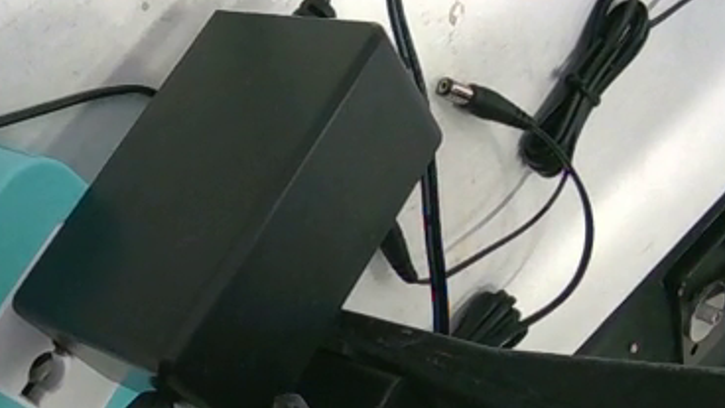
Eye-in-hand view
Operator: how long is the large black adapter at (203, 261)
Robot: 0.07 m
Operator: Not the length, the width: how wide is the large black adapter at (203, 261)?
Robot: 0.05 m
